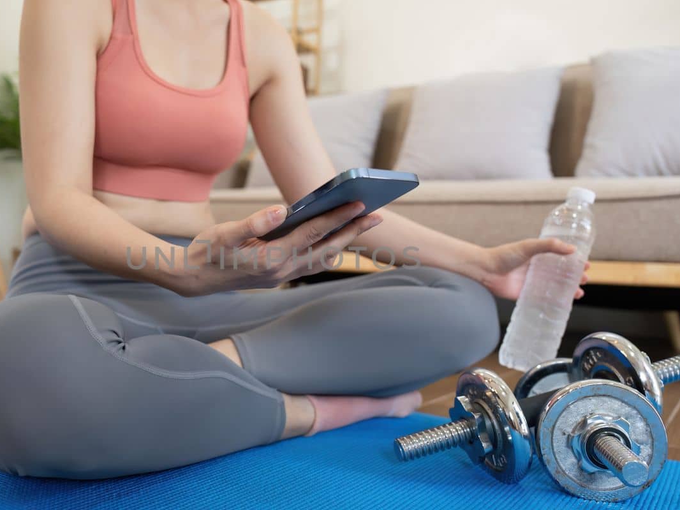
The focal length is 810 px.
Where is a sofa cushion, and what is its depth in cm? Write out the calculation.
Location: (481, 127)
Opposite edges: (402, 147), (557, 101)
Size in the image = √((557 − 402)² + (147 − 101)²) = 162 px
True size ≈ 40.3 cm
Distance from the camera = focal length × true size / size in the image = 810 × 40.3 / 162 = 201.5 cm
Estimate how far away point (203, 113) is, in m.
0.948
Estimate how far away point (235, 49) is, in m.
1.011
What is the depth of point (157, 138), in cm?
91.9
